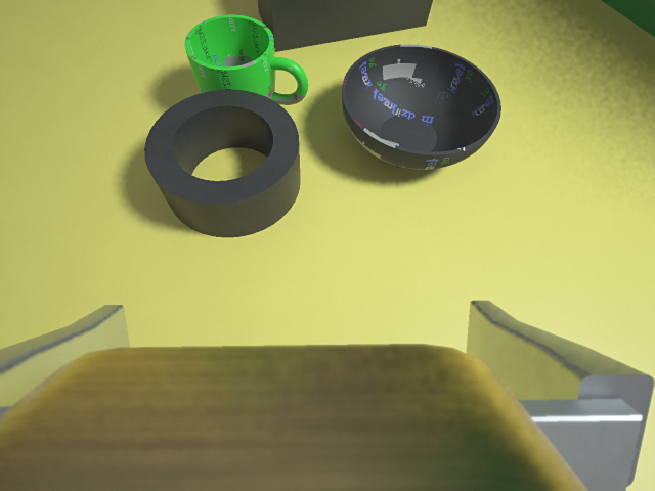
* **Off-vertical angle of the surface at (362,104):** 49°
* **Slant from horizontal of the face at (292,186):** 90°
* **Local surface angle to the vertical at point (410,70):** 29°
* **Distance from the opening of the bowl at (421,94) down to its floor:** 4.7 cm
